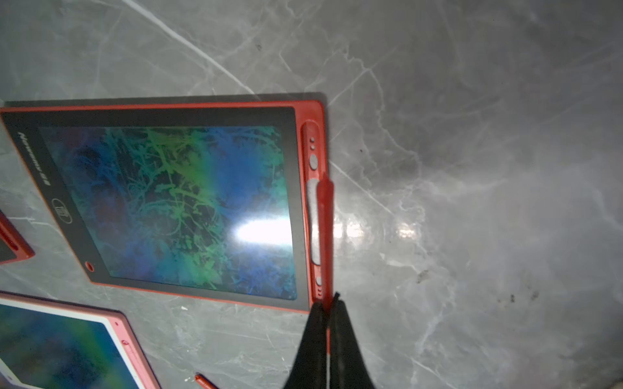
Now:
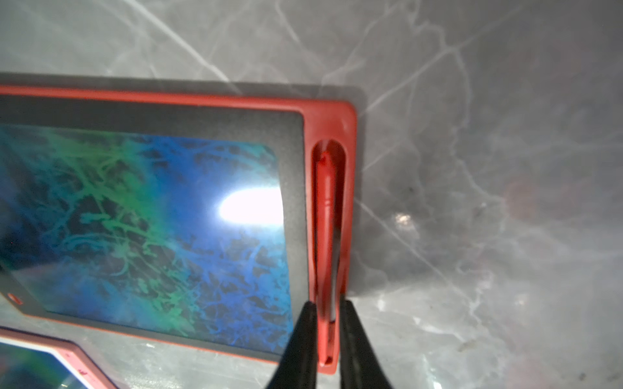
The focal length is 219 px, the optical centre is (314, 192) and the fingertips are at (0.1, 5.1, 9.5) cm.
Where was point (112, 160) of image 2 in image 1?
[183, 144]
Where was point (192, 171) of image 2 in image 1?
[231, 148]
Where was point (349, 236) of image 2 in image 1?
[327, 183]
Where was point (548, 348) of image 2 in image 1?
[479, 272]
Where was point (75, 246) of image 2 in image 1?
[146, 212]
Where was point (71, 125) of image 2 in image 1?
[163, 124]
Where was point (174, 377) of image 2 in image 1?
[200, 344]
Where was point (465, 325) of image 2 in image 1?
[416, 257]
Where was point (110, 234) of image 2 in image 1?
[173, 199]
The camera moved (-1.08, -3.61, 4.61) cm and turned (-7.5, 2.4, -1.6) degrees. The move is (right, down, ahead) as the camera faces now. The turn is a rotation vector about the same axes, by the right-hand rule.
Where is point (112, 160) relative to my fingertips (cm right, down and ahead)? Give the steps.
Match in image 1: (183, 144)
Lens distortion: small
Without the rotation = (183, 144) rotated by (7.5, -2.4, 1.6) degrees = (166, 107)
Shift in x = 166 − 112 = 54 px
Pixels from centre = 166 − 314 = -148 px
Depth = (focal length × move right − pixels from centre × move ahead) ÷ shift = (219 × (-1.08) − (-148) × 4.61) ÷ 54 = (-236.52 − (-682.28)) ÷ 54 = 445.76 ÷ 54 = 8.3 cm
Right of the camera = (x − centre x) × depth ÷ focal length = (112 − 314) × 8.3 ÷ 219 = -7.7 cm
Down from the camera = (y − centre y) × depth ÷ focal length = (160 − 192) × 8.3 ÷ 219 = -1.2 cm
Offset = (right, down, depth) − fingertips = (-7.7, -1.2, 8.3) − (0.1, 5.1, 9.5) = (-7.8, -6.3, -1.2) cm
Between the fingers? no
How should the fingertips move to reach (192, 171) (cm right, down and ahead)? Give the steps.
Match in image 1: (231, 148)
Lens distortion: small
Without the rotation = (231, 148) rotated by (7.5, -2.4, 1.6) degrees = (219, 114)
Shift in y = 114 − 171 = -57 px
Pixels from centre = 114 − 192 = -78 px
Depth = (focal length × move down − pixels from centre × move ahead) ÷ shift = (219 × (-3.61) − (-78) × 4.61) ÷ (-57) = (-790.59 − (-359.58)) ÷ (-57) = -431.01 ÷ (-57) = 7.6 cm
Right of the camera = (x − centre x) × depth ÷ focal length = (192 − 314) × 7.6 ÷ 219 = -4.2 cm
Down from the camera = (y − centre y) × depth ÷ focal length = (171 − 192) × 7.6 ÷ 219 = -0.7 cm
Offset = (right, down, depth) − fingertips = (-4.2, -0.7, 7.6) − (0.1, 5.1, 9.5) = (-4.3, -5.8, -1.9) cm
Between the fingers? no
